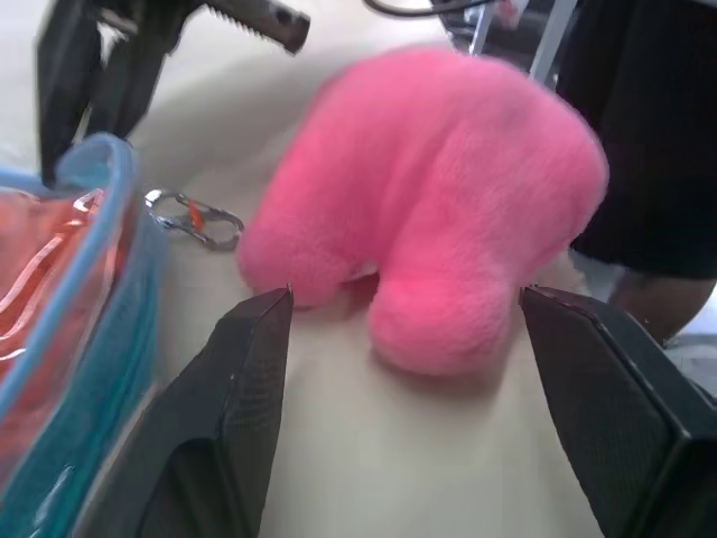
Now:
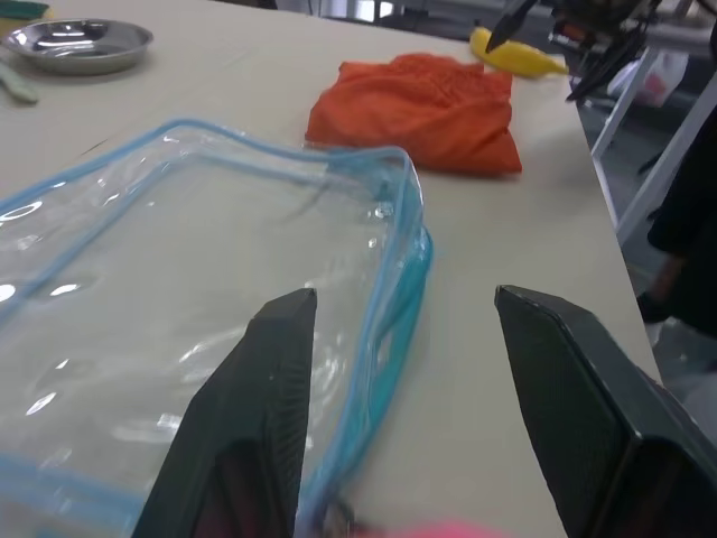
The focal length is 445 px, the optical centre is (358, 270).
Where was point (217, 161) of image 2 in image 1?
out of view
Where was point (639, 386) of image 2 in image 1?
on the gripper
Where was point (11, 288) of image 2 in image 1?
out of view
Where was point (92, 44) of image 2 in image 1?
out of view
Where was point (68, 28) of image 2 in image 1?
out of view
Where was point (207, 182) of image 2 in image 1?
out of view
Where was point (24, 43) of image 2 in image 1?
out of view
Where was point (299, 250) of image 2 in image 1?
out of view
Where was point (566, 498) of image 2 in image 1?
on the gripper
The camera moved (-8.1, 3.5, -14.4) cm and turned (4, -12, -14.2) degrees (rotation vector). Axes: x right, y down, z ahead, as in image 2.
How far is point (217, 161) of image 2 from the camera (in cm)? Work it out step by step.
Same point in image 1: out of view, so can't triangulate
Estimated depth ≈ 34.1 cm
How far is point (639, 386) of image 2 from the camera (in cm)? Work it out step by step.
Same point in image 1: it moves with the camera, so can't triangulate
Estimated depth ≈ 6.0 cm
